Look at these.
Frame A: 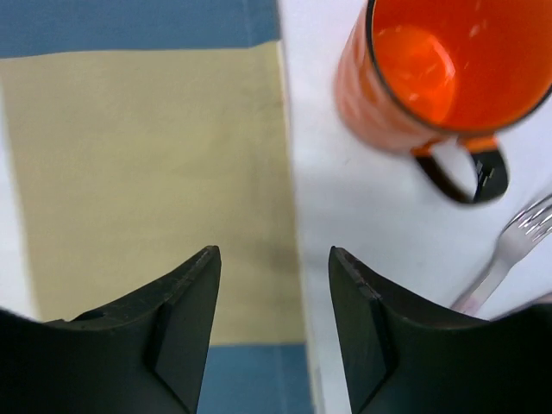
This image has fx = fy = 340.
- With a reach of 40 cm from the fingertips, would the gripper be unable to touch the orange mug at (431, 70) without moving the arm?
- no
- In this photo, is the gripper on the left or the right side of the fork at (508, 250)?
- left
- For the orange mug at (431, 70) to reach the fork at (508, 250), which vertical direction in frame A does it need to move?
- down
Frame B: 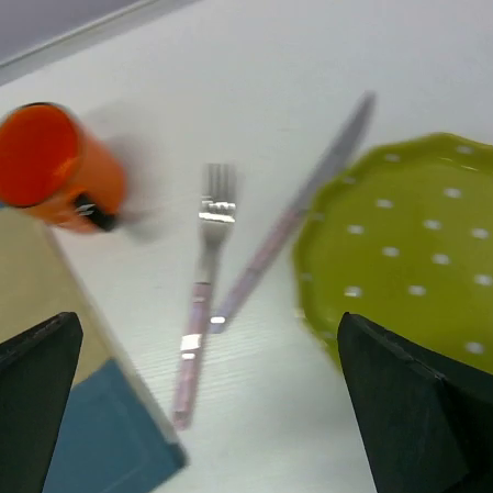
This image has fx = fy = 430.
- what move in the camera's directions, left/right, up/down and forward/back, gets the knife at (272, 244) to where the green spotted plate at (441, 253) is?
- right 11.7 cm, down 0.8 cm, back 4.0 cm
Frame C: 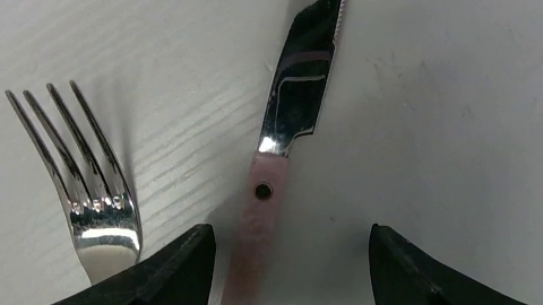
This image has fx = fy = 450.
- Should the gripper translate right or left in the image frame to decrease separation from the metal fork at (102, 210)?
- left
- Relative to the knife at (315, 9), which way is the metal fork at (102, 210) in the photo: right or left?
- left
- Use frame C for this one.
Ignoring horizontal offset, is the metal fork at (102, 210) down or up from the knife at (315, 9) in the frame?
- down
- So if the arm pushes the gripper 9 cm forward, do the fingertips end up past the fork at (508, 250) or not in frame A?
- yes
